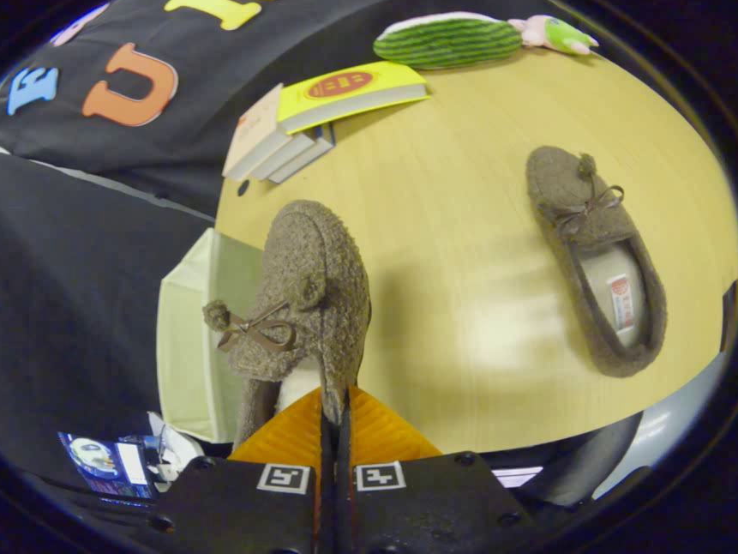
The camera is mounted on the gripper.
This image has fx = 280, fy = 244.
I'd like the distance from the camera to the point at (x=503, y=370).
0.251 m.
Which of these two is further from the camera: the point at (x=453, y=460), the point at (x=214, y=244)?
The point at (x=214, y=244).
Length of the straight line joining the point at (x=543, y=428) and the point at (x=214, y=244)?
0.431 m.
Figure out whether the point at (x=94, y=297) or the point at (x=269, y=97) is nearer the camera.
The point at (x=269, y=97).
